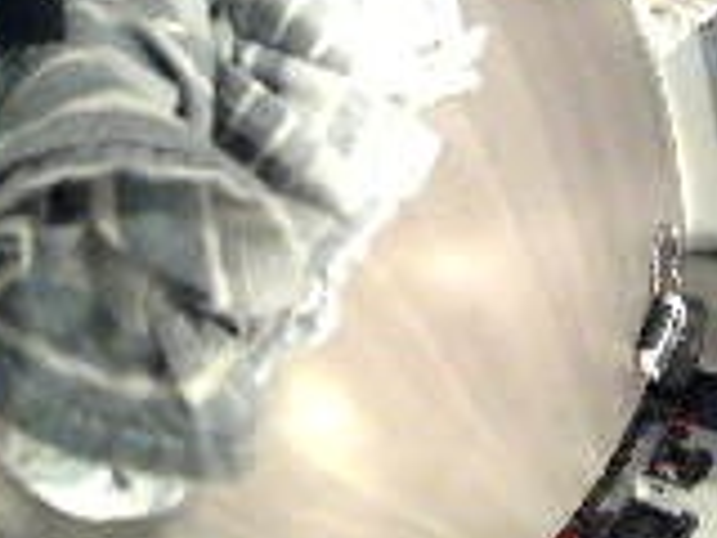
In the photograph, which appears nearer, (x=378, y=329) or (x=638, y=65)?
(x=378, y=329)

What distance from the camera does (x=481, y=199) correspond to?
24.4 centimetres

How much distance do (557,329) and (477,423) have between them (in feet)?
0.453

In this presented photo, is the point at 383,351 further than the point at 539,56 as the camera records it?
No

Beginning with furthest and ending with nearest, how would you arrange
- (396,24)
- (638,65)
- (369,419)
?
(638,65), (369,419), (396,24)

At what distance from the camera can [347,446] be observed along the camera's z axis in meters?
0.227

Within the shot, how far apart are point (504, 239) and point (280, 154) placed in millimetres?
224

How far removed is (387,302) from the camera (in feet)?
0.718

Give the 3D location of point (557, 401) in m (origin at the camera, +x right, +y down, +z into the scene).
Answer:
(0.244, 0.176, 0.380)

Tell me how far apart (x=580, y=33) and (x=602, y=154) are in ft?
0.511

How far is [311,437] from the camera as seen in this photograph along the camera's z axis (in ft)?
0.690

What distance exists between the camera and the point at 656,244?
0.516 metres

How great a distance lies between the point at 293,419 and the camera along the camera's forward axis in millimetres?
200

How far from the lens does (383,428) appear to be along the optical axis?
0.240 m

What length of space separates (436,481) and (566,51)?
1.507ft

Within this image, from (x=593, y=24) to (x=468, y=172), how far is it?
353mm

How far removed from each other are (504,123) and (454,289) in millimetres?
141

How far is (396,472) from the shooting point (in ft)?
0.850

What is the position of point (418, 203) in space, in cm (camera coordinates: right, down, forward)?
(4.0, -4.2, 21.6)

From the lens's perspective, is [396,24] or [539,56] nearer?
[396,24]

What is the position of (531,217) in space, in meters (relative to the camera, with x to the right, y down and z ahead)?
(0.156, -0.041, 0.281)

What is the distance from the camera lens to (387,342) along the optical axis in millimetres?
226

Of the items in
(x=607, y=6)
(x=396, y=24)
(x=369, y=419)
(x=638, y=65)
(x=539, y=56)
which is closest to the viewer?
(x=396, y=24)
